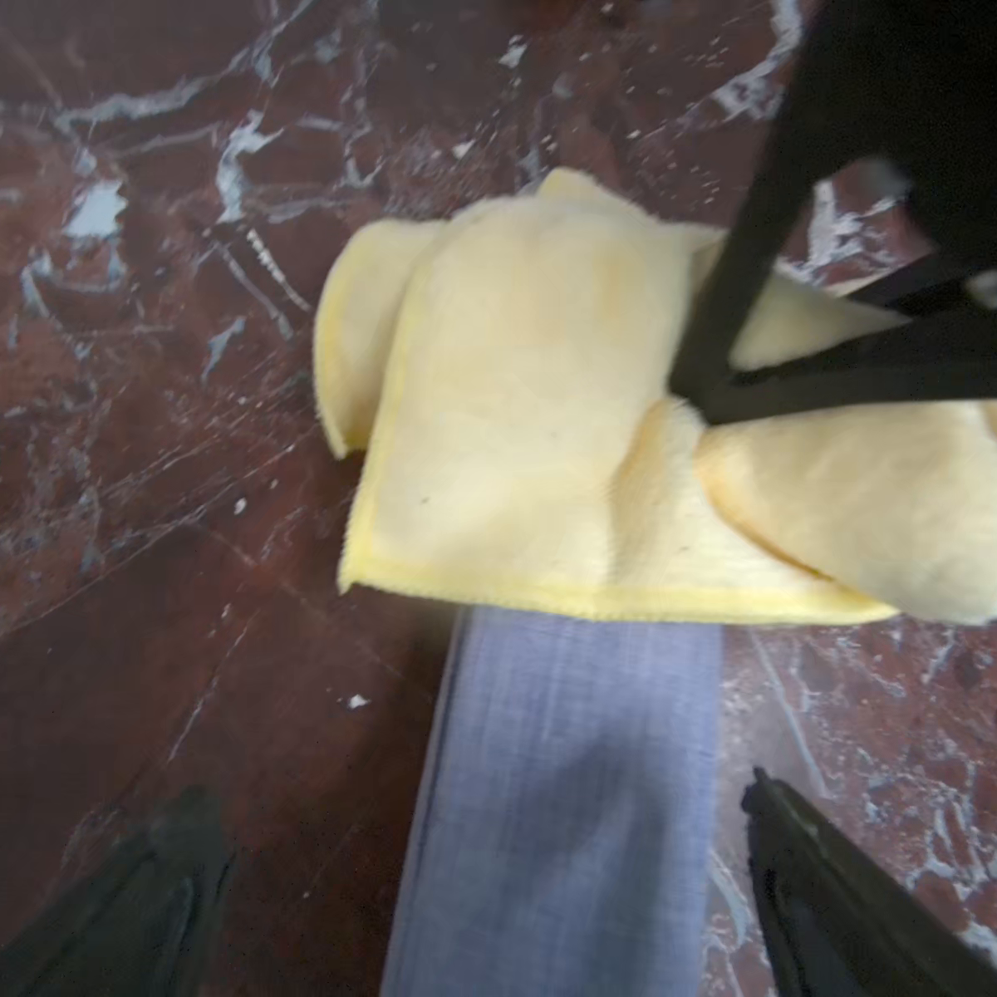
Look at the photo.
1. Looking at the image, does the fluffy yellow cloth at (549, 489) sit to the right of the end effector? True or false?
True.
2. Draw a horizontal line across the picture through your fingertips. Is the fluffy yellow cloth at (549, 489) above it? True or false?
True.
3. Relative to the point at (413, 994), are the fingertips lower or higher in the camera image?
Higher.
